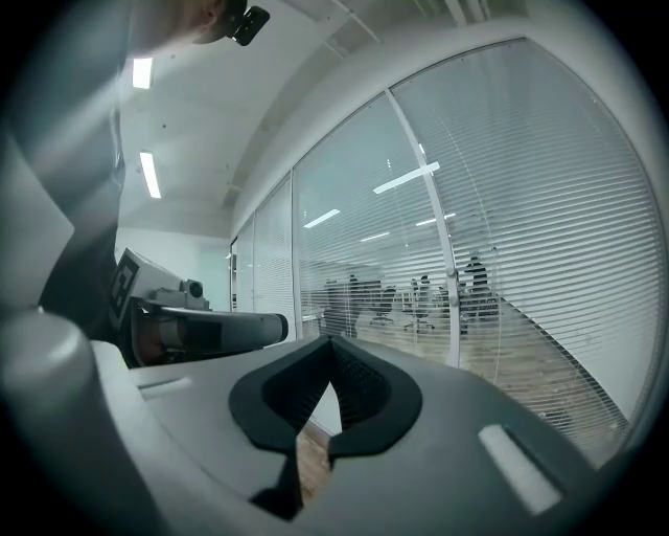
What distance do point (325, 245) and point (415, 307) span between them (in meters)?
0.57

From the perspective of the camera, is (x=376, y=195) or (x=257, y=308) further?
(x=257, y=308)

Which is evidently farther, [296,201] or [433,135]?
[296,201]

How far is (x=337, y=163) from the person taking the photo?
860mm

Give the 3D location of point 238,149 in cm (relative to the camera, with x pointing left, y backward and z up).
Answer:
(146.7, -185.6, 175.8)

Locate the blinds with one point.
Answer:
(501, 241)

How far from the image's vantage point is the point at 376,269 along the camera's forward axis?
682 millimetres

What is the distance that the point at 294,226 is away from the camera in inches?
45.28

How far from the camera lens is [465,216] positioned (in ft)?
1.37

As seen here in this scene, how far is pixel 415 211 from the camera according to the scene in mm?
555

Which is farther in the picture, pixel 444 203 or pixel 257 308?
pixel 257 308

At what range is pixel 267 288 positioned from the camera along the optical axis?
1.45 meters

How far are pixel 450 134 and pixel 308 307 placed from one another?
1.14 m

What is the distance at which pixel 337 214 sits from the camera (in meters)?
0.85

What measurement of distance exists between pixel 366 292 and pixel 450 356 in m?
0.42

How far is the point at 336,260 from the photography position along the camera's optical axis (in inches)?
33.46

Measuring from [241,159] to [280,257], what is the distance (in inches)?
82.43

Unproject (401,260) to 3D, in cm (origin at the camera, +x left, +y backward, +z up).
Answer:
(-26.5, -60.2, 1.9)
